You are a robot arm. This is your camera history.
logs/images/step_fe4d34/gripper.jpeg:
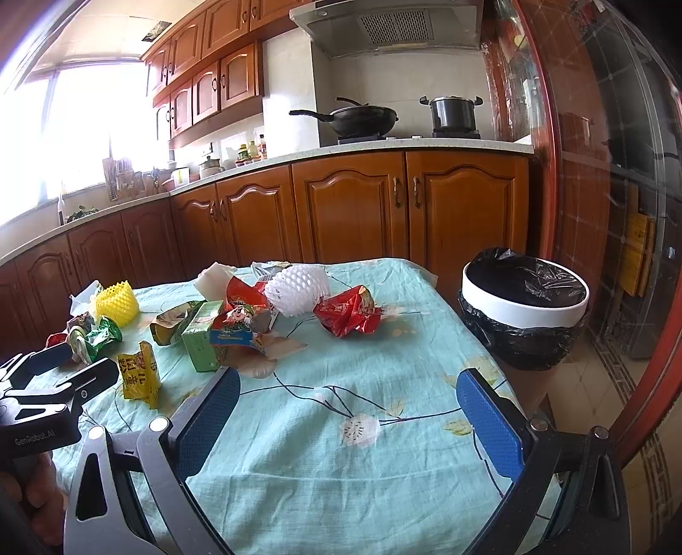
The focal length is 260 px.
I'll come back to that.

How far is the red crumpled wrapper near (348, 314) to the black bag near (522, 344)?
Approximately 8.2 inches.
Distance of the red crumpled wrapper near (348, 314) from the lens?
I'd say 10.6 inches.
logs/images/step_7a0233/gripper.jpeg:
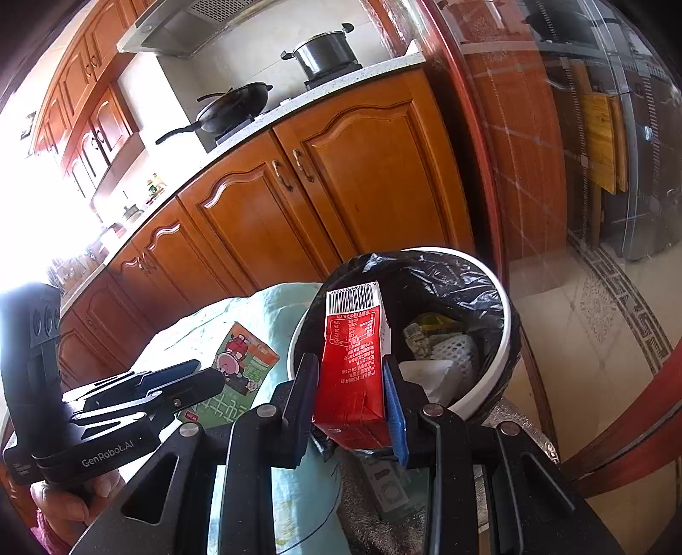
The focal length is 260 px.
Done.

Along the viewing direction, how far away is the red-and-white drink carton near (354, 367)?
Looks like 4.5 inches.
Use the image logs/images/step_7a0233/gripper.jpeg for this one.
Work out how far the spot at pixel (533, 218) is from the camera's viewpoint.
Looks like 14.7 inches.
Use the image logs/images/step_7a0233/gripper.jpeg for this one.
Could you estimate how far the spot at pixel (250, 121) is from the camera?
The camera is 30.0 inches from the spot at pixel (250, 121).
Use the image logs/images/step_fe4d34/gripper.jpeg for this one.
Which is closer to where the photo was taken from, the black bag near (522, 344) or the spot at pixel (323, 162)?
The black bag near (522, 344), it seems.
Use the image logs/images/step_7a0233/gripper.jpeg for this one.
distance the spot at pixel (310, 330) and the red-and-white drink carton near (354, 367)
The distance is about 6.3 inches.
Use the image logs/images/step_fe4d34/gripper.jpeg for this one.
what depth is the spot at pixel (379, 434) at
The depth is 6.6 inches.
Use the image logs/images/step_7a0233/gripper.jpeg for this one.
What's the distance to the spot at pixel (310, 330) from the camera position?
I'd say 10.6 inches.
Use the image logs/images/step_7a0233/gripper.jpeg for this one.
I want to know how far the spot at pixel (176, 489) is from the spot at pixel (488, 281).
Somewhere around 9.2 inches.
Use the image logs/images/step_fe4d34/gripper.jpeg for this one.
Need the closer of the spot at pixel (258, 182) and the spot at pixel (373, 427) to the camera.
The spot at pixel (373, 427) sits closer.
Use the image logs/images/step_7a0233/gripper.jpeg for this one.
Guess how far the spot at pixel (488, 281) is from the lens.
About 7.9 inches.
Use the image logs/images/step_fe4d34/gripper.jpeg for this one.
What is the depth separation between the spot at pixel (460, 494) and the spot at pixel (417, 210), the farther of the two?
By about 30.0 inches.
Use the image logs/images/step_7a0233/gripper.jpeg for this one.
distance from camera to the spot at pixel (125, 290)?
The depth is 46.0 inches.
